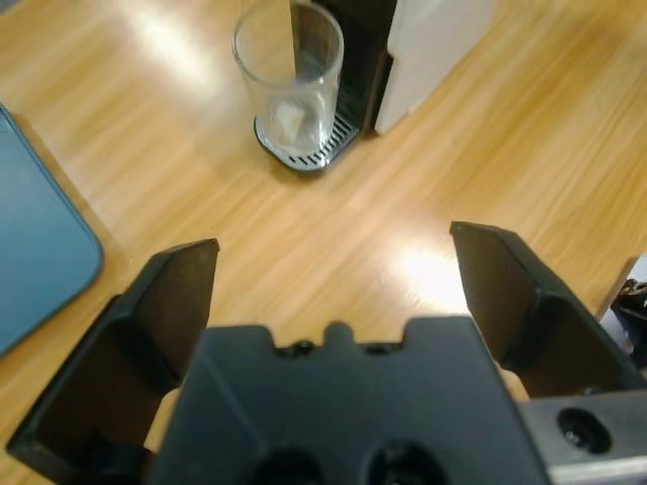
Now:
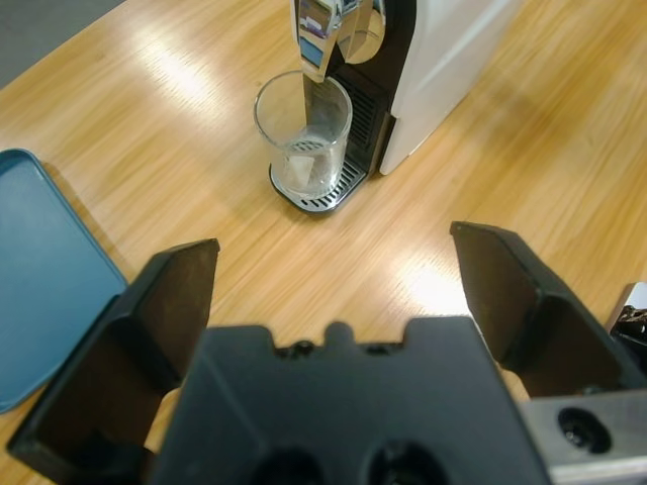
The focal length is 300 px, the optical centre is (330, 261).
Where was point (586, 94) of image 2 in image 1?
[598, 56]
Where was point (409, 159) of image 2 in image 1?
[409, 117]
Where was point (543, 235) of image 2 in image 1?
[544, 205]
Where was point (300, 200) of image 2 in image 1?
[288, 157]
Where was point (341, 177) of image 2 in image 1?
[332, 133]
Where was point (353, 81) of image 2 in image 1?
[345, 13]
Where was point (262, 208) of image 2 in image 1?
[247, 167]
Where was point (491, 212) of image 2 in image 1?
[493, 177]
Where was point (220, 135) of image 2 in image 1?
[202, 86]
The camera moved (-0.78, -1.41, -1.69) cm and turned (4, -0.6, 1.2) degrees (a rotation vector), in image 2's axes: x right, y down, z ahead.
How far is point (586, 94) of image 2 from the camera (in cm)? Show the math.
Match in image 1: (598, 56)
Lens distortion: too large to triangulate
Depth ≈ 37.2 cm
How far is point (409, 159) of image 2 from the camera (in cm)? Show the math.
Match in image 1: (409, 117)
Lens distortion: small
Without the rotation = (409, 117) rotated by (-4, 0.6, -1.2) degrees = (407, 140)
Parallax in y = 140 - 159 = -19 px
Pixels from centre = 140 - 261 = -121 px
Depth = (focal length × move down - pixels from centre × move ahead) / parallax = (300 × (-1.41) - (-121) × (-1.69)) / (-19) = (-423 - 204.49) / (-19) = -627.49 / (-19) = 33.0 cm
